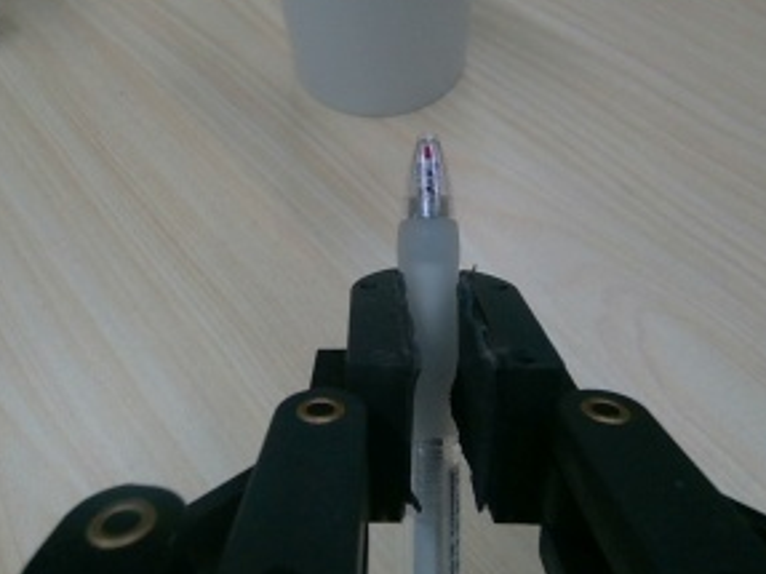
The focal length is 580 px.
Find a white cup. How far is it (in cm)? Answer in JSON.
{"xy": [377, 12], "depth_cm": 21.6}
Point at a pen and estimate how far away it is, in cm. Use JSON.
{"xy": [428, 230], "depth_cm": 10.1}
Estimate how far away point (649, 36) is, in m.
0.282
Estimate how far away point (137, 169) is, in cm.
24.9
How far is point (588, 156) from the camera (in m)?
0.244
